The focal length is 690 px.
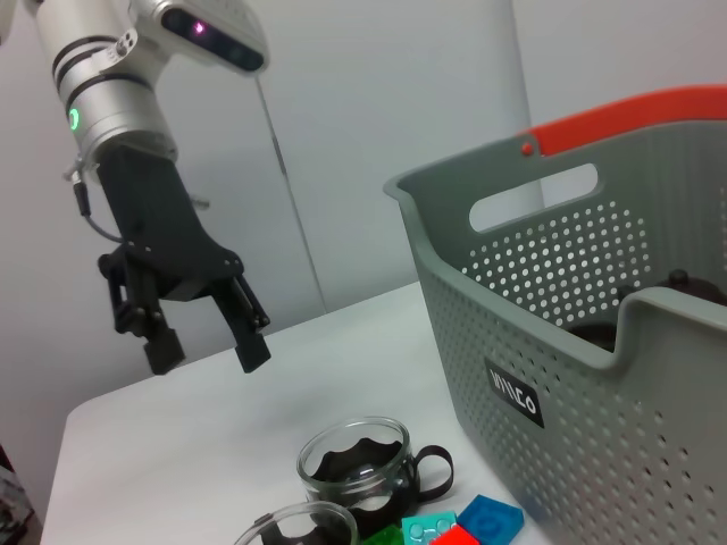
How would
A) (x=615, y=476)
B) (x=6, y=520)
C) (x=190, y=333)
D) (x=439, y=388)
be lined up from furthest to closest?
(x=6, y=520) → (x=190, y=333) → (x=439, y=388) → (x=615, y=476)

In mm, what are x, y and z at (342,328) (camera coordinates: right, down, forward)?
(-31, 59, 772)

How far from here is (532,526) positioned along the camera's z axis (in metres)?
0.413

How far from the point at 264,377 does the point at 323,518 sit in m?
0.323

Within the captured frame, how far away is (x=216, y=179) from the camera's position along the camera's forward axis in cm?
78.6

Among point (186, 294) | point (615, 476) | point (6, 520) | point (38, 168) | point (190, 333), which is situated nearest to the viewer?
point (615, 476)

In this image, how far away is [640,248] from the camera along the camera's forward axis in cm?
56.4

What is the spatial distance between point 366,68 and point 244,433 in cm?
42.9

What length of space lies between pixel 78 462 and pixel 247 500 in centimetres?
21.7

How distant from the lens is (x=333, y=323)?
0.793 meters

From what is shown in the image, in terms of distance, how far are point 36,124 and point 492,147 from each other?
1.616 ft

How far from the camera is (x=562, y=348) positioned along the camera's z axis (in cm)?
27.9

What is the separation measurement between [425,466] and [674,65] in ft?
1.957

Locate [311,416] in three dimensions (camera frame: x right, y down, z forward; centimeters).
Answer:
(-5.2, 12.4, 61.0)

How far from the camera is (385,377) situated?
640 mm

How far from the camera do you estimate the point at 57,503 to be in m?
0.583

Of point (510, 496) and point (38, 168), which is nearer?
point (510, 496)

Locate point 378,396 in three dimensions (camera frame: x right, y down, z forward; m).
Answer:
(0.007, 0.107, 0.609)

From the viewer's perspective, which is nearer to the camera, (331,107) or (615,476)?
(615,476)

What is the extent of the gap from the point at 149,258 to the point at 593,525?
0.934 feet

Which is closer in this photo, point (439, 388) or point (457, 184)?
point (457, 184)

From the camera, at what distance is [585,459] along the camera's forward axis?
31.0 centimetres

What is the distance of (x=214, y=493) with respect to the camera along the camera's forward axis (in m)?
0.538
